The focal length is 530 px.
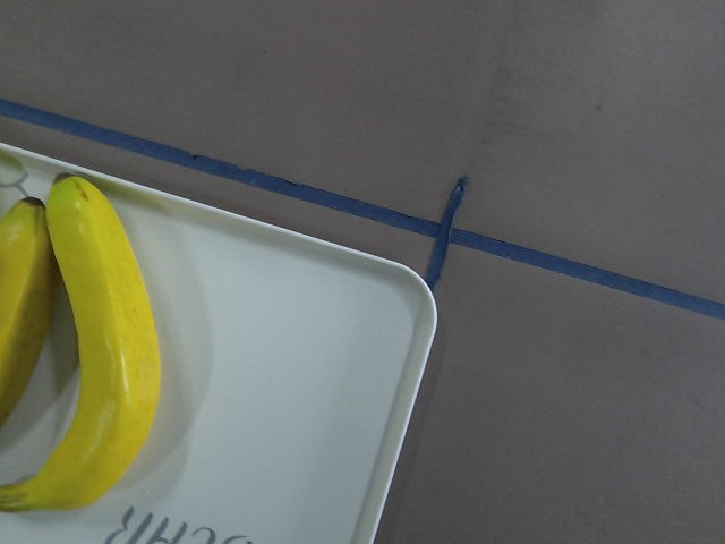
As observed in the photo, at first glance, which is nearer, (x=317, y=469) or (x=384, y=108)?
(x=317, y=469)

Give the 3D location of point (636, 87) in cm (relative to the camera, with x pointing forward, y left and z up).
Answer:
(35.3, -18.3, 12.6)

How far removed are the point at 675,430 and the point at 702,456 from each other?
24 millimetres

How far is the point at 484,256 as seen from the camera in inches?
13.24

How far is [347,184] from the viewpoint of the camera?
0.334 meters

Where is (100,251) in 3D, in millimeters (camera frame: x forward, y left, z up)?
(288, 144, 13)

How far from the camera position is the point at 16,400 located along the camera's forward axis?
11.88 inches

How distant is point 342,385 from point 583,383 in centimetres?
15.3

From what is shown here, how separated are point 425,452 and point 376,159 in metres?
0.186

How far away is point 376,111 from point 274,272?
0.401 ft

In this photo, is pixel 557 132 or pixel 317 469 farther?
pixel 557 132

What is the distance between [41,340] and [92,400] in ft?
0.183

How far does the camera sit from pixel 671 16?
14.15 inches

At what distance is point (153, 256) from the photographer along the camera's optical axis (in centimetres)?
32.2

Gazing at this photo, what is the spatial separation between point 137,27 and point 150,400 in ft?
0.760

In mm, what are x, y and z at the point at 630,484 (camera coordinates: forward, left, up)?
(331, -168, -132)

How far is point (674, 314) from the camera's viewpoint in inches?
13.46

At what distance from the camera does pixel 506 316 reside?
33.4cm

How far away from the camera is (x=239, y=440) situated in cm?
31.5

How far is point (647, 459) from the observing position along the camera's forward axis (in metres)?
0.333
